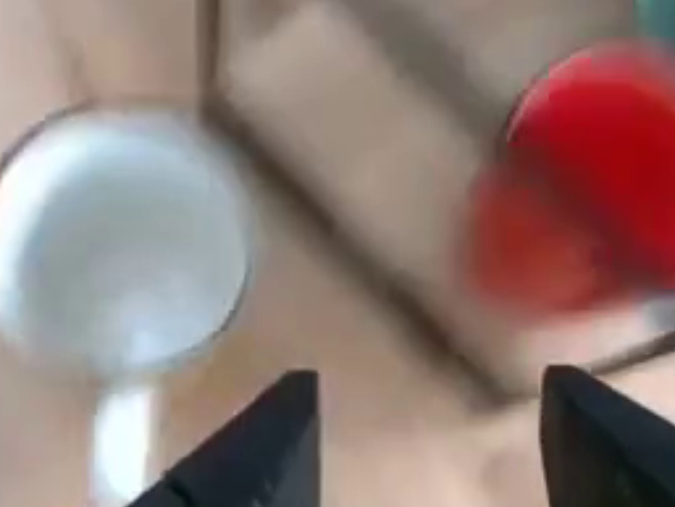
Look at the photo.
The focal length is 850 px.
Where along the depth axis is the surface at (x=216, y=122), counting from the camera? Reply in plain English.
42.3 cm, roughly.
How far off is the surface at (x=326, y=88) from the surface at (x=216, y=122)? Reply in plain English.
Looks like 6.6 cm.
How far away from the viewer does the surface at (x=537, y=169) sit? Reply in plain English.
Roughly 28.8 cm from the viewpoint.
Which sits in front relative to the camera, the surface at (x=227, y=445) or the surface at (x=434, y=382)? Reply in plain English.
The surface at (x=227, y=445) is nearer the lens.
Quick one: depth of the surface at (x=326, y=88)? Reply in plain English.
38.7 cm or so.
